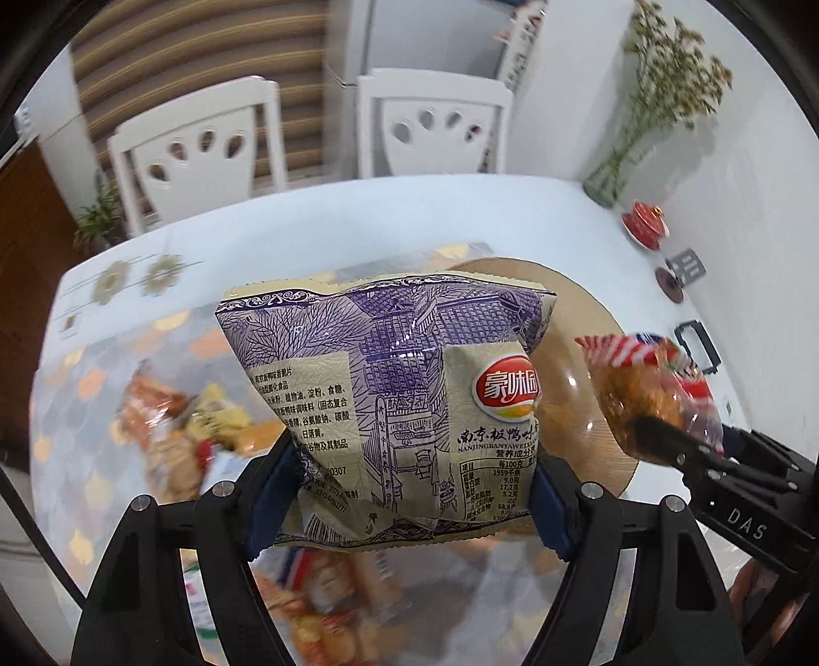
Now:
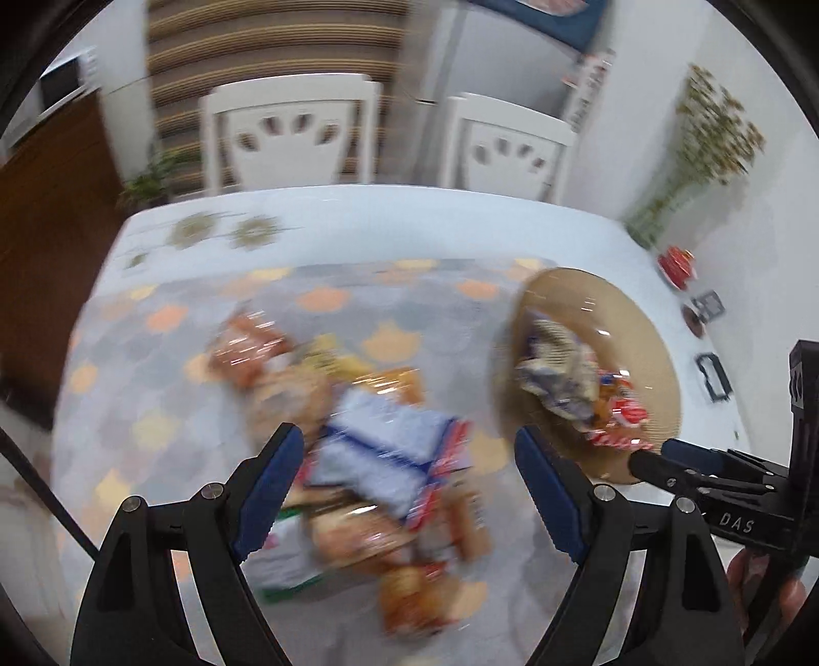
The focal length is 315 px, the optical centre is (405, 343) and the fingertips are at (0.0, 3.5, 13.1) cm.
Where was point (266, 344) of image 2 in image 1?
[158, 405]
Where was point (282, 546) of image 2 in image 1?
[200, 594]
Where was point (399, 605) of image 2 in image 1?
[309, 649]
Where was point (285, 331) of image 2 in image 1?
[179, 386]
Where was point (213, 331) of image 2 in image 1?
[124, 394]
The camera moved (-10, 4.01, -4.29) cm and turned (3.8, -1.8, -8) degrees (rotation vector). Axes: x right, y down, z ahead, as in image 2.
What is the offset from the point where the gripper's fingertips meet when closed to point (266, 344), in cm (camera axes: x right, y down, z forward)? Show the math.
In image 1: (158, 405)
Lens distortion: too large to triangulate
Depth ≈ 27.2 cm
Right of the camera ≈ -12.9 cm
Down from the camera ≈ 0.1 cm
Offset = (right, down, depth) − fingertips = (-12.9, 0.1, 27.2) − (0.0, 3.5, 13.1) = (-12.9, -3.4, 14.1) cm
If I closed now, would that point be between the fingertips? no
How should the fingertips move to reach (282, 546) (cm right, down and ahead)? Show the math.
In image 1: (200, 594)
Lens distortion: too large to triangulate
Depth ≈ 20.8 cm
Right of the camera ≈ -10.2 cm
Down from the camera ≈ 16.8 cm
Offset = (right, down, depth) − fingertips = (-10.2, 16.8, 20.8) − (0.0, 3.5, 13.1) = (-10.2, 13.3, 7.7) cm
If I closed now, would that point be between the fingertips? no
